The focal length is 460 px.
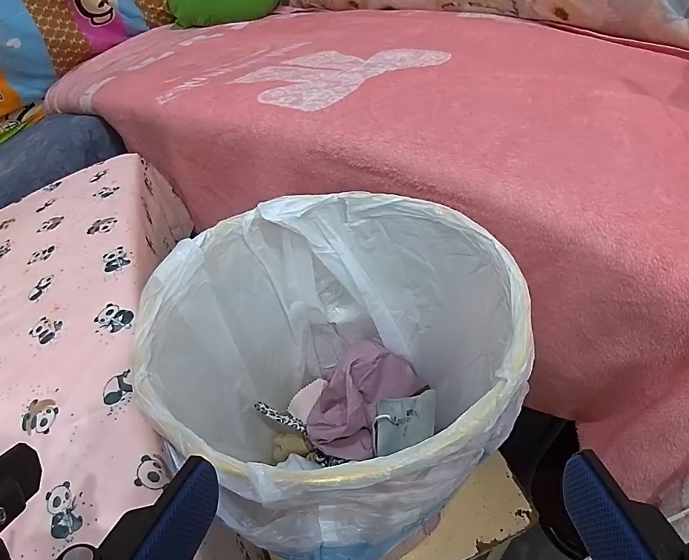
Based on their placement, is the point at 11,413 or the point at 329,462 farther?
the point at 329,462

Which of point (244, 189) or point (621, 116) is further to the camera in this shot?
point (244, 189)

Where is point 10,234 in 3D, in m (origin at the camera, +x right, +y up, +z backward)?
(-0.413, 0.071, -0.456)

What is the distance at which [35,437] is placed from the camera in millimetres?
233

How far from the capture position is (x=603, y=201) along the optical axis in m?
0.29

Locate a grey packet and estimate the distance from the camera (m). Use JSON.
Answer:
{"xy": [407, 423], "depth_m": 0.369}

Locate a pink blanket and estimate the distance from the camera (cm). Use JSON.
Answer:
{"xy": [538, 174], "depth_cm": 32.0}

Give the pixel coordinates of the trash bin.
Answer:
[333, 360]

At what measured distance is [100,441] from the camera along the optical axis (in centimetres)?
22.6

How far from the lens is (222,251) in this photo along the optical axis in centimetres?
34.2

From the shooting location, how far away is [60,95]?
93.2 cm

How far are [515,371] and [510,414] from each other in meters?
0.02

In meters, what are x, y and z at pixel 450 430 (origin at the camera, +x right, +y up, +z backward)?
(0.047, -0.067, -0.195)

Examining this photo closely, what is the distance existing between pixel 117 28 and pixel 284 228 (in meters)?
1.13

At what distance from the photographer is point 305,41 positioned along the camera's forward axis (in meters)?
0.73

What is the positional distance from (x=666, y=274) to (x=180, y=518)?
293 mm

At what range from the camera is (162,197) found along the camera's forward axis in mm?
602

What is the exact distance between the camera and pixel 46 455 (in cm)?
22.2
